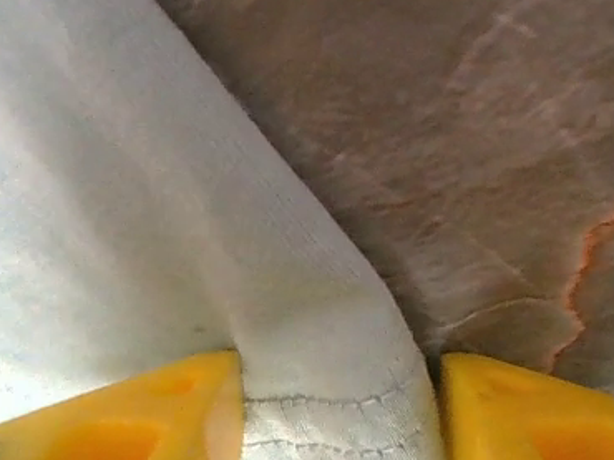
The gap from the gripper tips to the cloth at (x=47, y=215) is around 47 mm.
